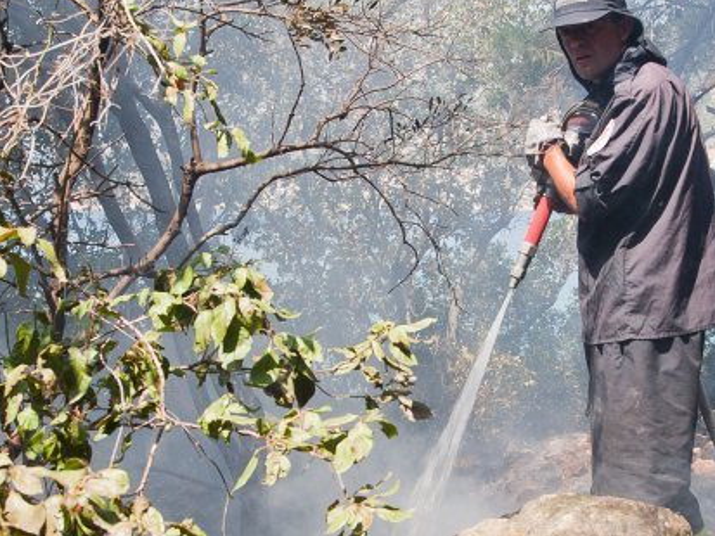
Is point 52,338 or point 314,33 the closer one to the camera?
point 52,338

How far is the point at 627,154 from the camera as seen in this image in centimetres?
406

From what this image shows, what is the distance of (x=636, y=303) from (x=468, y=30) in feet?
23.4

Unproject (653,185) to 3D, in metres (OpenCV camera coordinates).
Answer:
(1.18, -0.32, 4.13)

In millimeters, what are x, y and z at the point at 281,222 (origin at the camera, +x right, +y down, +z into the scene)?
(-817, -487, 11485)

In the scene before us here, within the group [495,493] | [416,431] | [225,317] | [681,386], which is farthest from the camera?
[416,431]

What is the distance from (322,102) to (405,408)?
973 cm

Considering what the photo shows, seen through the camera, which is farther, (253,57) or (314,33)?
(253,57)

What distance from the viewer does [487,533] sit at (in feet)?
12.4

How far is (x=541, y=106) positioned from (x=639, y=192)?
6360 mm

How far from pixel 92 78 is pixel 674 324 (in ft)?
8.27

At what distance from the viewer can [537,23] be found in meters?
10.7

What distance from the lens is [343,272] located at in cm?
1149

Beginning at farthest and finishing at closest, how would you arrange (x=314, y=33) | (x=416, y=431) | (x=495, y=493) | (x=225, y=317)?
(x=416, y=431)
(x=495, y=493)
(x=314, y=33)
(x=225, y=317)

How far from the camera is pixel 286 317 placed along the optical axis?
201 centimetres

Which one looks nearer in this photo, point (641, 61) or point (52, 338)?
point (52, 338)

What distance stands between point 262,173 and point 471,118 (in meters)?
4.72

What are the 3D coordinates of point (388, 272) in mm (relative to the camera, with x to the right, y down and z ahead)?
(344, 54, 11237)

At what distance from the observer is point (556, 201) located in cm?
437

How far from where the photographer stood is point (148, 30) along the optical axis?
263 cm

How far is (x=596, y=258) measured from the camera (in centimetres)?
431

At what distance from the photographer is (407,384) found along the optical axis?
242 cm

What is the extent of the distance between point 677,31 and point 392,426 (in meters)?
9.25
